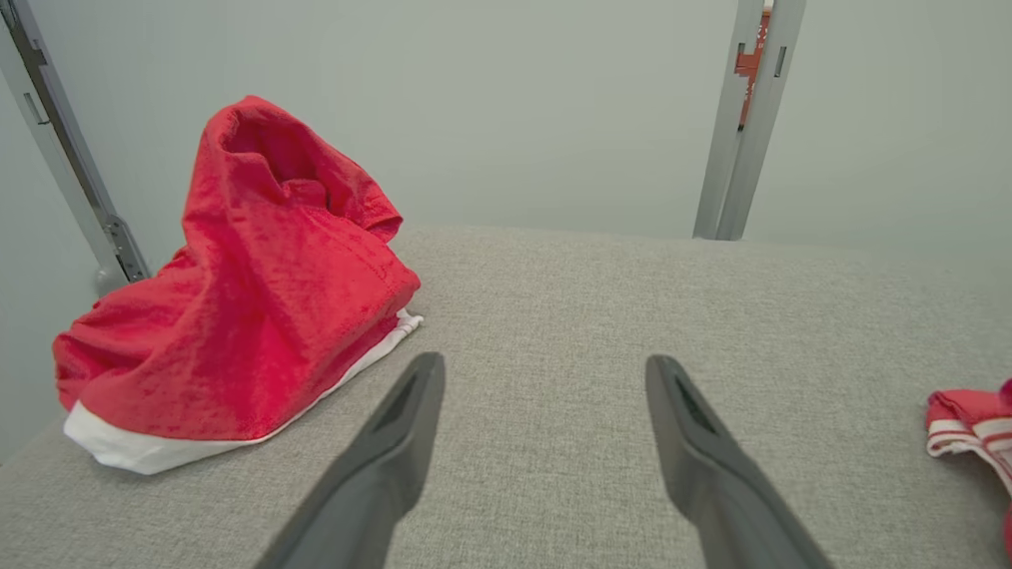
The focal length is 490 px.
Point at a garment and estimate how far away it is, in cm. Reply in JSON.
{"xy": [204, 355], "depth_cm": 21.3}
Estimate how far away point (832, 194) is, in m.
0.69
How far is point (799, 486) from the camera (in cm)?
21.0
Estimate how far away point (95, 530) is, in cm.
20.0
